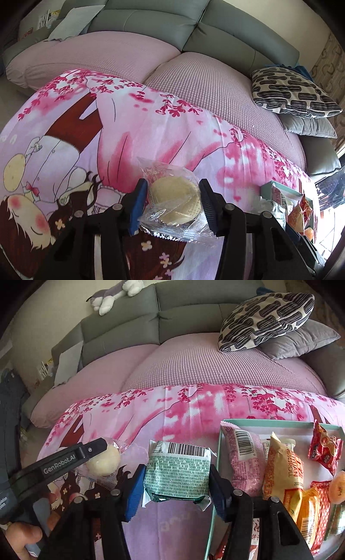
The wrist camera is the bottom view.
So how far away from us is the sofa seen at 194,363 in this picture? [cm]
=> 33.6
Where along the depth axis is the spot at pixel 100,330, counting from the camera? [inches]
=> 27.9
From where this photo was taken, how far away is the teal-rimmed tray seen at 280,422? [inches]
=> 6.0
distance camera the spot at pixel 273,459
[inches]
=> 4.0
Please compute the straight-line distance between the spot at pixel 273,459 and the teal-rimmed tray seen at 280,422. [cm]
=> 9.0
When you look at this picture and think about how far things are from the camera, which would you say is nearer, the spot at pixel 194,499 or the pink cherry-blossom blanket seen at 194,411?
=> spot at pixel 194,499
